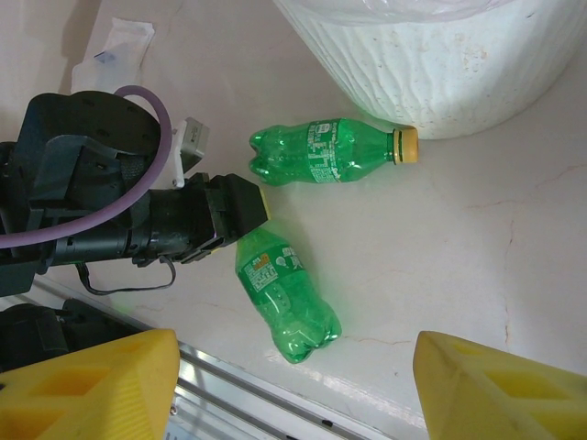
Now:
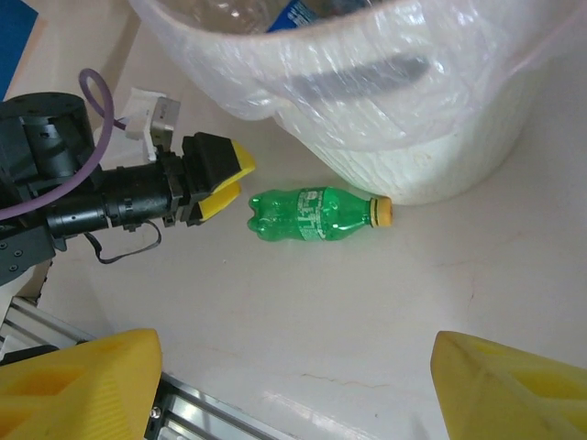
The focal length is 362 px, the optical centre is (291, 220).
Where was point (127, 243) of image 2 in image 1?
hidden
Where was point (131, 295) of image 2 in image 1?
hidden
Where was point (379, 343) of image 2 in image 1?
[399, 296]
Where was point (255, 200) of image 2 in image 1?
[257, 137]
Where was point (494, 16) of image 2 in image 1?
out of view
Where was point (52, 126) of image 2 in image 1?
moved
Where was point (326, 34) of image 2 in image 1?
out of view
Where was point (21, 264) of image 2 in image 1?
moved
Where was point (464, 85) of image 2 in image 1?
out of view
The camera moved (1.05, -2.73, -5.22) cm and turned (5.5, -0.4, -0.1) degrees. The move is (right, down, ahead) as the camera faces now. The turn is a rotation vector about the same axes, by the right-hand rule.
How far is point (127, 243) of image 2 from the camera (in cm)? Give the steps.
In image 1: hidden, so can't triangulate
Depth by eye ≈ 57.0 cm
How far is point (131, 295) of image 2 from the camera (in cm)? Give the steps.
In image 1: hidden, so can't triangulate
Depth by eye ≈ 53.8 cm
